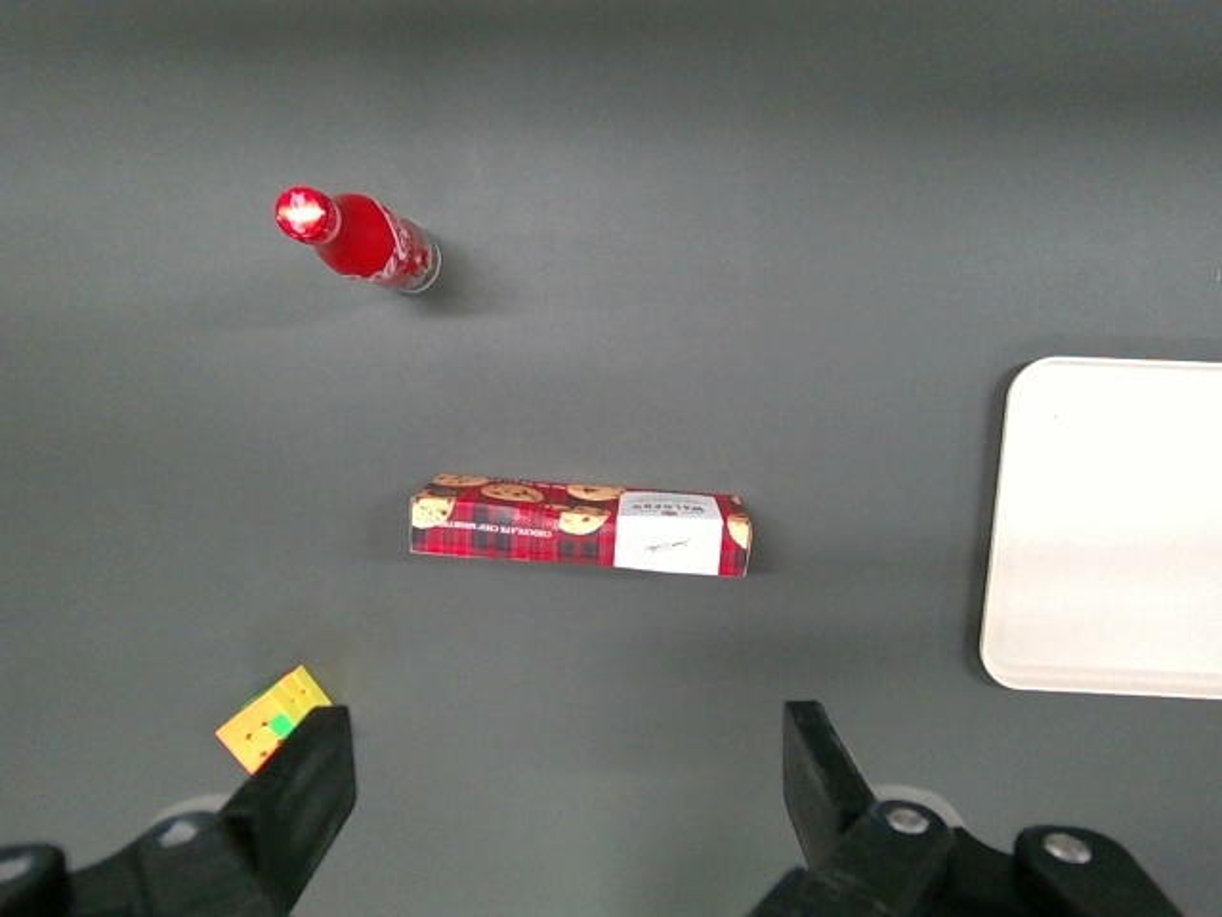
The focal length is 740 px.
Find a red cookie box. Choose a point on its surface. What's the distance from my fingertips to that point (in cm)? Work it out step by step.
Where the fingertips would meet: pixel (561, 706), depth ~ 16.3 cm
Red cookie box: pixel (464, 516), depth ~ 50.3 cm
Forward = object depth - fingertip depth = 50.3 - 16.3 = 34.0 cm
Right of the fingertips ~ -9.1 cm
Down from the fingertips ~ -2.0 cm
Distance = sqrt(forward**2 + right**2 + down**2) = sqrt(34.0**2 + (-9.1)**2 + (-2.0)**2) = 35.3 cm
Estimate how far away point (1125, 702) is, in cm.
59.3
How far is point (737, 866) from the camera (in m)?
0.624
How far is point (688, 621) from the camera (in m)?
0.596
